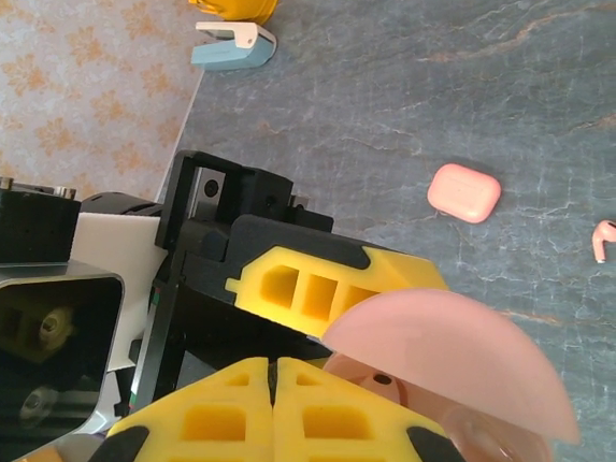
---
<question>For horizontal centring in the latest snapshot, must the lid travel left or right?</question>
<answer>left</answer>
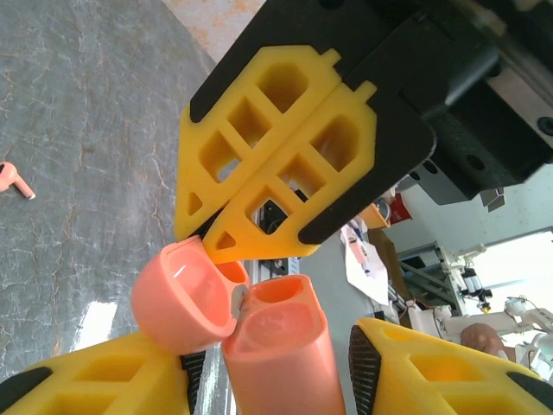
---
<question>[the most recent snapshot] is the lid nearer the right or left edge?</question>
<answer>left</answer>
